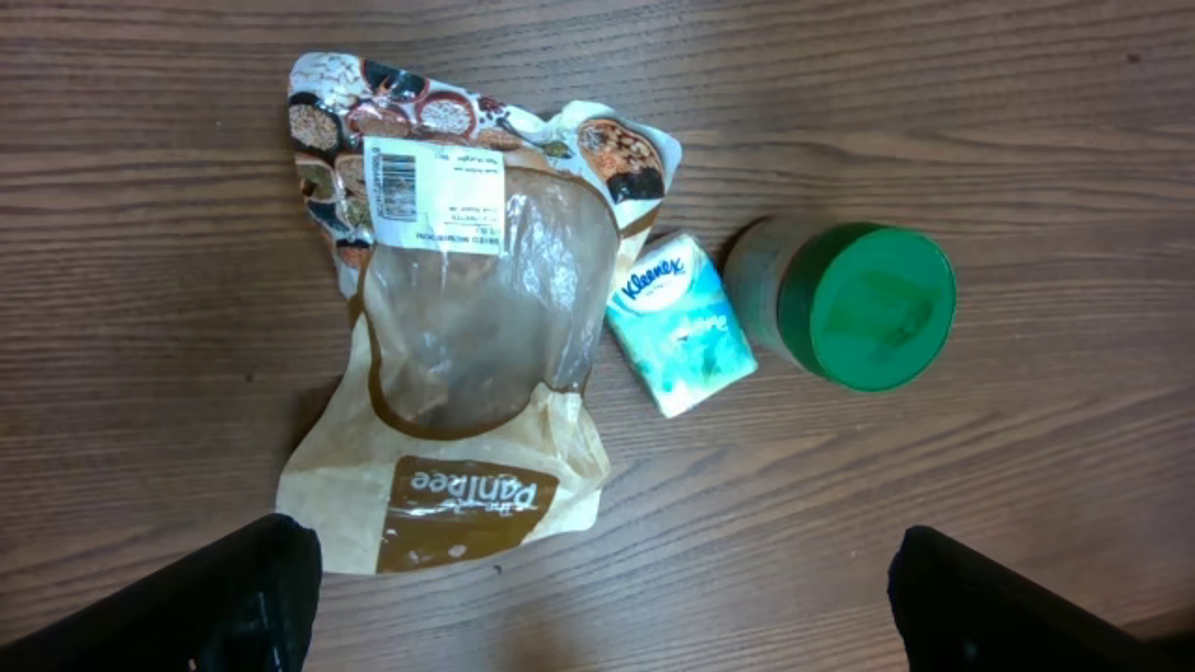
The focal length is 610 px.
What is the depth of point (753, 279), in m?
0.268
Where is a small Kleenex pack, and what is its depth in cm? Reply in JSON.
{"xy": [669, 310], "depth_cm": 27.5}
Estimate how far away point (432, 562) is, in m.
0.277
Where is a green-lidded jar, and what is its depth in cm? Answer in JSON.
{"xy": [844, 295], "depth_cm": 23.0}
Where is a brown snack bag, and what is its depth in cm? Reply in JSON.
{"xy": [482, 204], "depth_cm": 22.1}
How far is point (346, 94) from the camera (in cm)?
20.3
